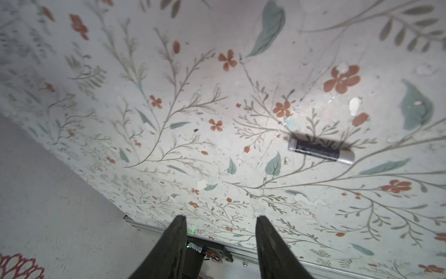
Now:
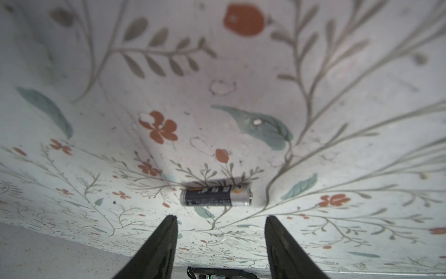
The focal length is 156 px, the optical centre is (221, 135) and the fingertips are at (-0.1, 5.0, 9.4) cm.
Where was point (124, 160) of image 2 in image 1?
[271, 93]
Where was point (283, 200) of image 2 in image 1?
[358, 175]
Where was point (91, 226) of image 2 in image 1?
[121, 149]
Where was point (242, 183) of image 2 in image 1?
[345, 149]
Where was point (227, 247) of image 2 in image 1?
[243, 213]
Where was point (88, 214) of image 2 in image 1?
[140, 135]
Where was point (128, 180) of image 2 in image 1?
[247, 113]
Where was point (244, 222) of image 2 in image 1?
[297, 188]
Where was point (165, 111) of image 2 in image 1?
[363, 69]
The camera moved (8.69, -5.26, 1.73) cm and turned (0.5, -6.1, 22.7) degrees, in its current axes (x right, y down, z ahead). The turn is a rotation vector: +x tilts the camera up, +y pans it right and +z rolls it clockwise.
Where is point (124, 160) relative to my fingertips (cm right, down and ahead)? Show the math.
Same point in image 1: (271, 93)
Lens distortion: small
Corrected for the turn = (271, 93) rotated by (-0.5, 6.1, -22.7) degrees = (269, 73)
Shift in x = 269 − 124 = 145 px
Pixels from centre = 269 − 221 = 48 px
Depth = (focal length × move right − pixels from centre × move ahead) / shift = (156 × 8.69 − 48 × 1.73) / 145 = (1355.64 − 83.04) / 145 = 1272.6 / 145 = 8.8 cm
Right of the camera = (x − centre x) × depth / focal length = (124 − 221) × 8.8 / 156 = -5.5 cm
Down from the camera = (y − centre y) × depth / focal length = (160 − 135) × 8.8 / 156 = 1.4 cm
Offset = (right, down, depth) − fingertips = (-5.5, 1.4, 8.8) − (-0.1, 5.0, 9.4) = (-5.4, -3.6, -0.6) cm
Is that point where the fingertips would close? no
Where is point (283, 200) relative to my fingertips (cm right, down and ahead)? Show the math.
Same point in image 1: (358, 175)
Lens distortion: small
Corrected for the turn = (358, 175) rotated by (-0.5, 6.1, -22.7) degrees = (396, 115)
Shift in x = 396 − 283 = 113 px
Pixels from centre = 396 − 221 = 175 px
Depth = (focal length × move right − pixels from centre × move ahead) / shift = (156 × 8.69 − 175 × 1.73) / 113 = (1355.64 − 302.75) / 113 = 1052.89 / 113 = 9.3 cm
Right of the camera ≈ 3.7 cm
Down from the camera ≈ 3.7 cm
Offset = (right, down, depth) − fingertips = (3.7, 3.7, 9.3) − (-0.1, 5.0, 9.4) = (3.8, -1.3, -0.1) cm
Is that point where the fingertips would close? maybe
